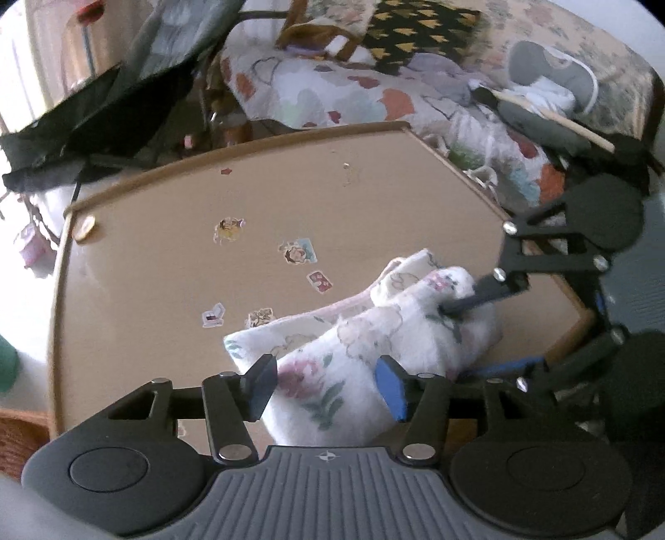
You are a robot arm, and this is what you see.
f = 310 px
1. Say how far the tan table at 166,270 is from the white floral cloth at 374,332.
18.1 centimetres.
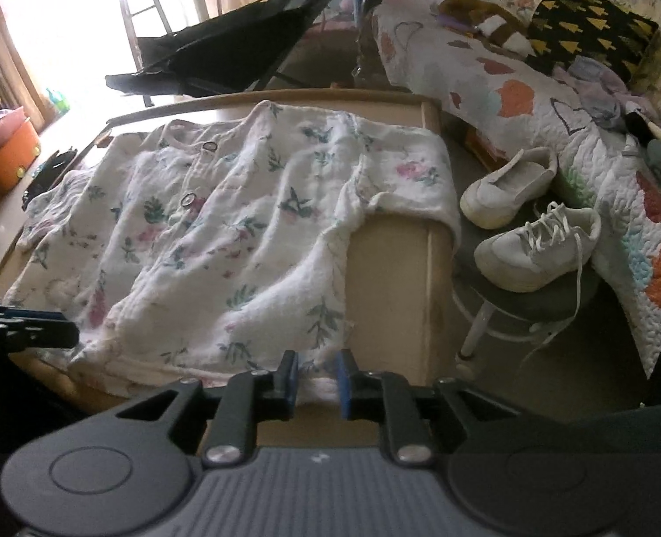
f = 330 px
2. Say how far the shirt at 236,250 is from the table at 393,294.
10.7 centimetres.
